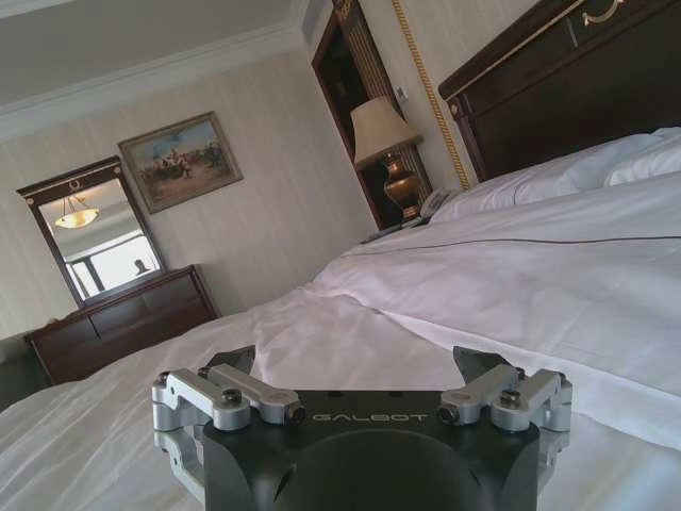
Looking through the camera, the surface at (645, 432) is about 24 cm away.
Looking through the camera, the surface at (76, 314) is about 276 cm away.
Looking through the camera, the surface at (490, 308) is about 46 cm away.
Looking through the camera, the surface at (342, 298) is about 92 cm away.
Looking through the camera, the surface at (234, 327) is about 129 cm away.
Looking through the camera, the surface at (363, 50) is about 264 cm away.
